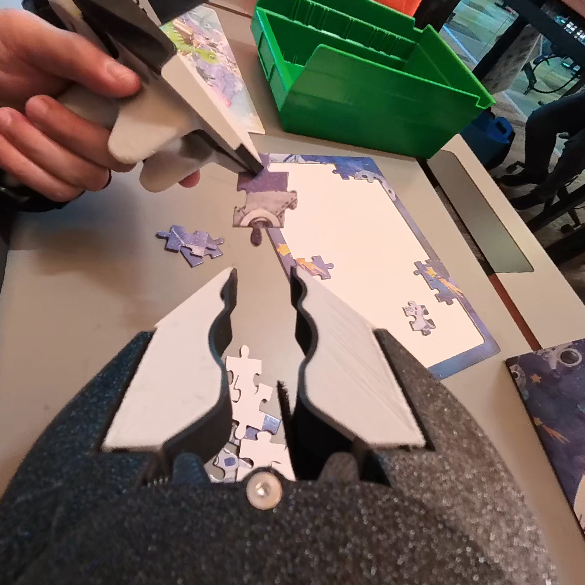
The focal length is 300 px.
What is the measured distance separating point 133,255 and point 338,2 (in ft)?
1.621

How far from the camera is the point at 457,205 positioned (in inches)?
18.81

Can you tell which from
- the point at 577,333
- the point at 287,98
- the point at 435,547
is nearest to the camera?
the point at 435,547

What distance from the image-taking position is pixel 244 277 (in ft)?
0.852

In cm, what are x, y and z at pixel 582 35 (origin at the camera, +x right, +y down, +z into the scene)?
(121.1, -108.1, 140.7)

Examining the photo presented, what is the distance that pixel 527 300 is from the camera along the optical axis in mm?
419

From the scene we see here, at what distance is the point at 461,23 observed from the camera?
14.668 ft

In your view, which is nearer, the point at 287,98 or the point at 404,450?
the point at 404,450

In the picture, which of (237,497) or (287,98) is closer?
(237,497)

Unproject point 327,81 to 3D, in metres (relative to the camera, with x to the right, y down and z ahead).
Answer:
(0.036, -0.236, 0.347)

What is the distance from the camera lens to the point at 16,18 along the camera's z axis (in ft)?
0.464

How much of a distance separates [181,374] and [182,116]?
0.138 metres

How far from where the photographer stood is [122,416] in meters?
0.064

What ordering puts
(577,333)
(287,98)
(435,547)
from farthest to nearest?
(577,333), (287,98), (435,547)

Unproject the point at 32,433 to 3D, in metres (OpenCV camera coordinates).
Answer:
(-0.145, 0.079, 0.151)

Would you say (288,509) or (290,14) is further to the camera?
(290,14)

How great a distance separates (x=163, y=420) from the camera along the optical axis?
0.064 m

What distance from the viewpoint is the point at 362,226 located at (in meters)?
0.361

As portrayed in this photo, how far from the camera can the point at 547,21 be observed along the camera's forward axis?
1.486 meters

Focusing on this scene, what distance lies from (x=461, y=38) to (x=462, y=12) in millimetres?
1008

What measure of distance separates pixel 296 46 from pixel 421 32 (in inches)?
8.55

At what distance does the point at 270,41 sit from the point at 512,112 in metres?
4.068
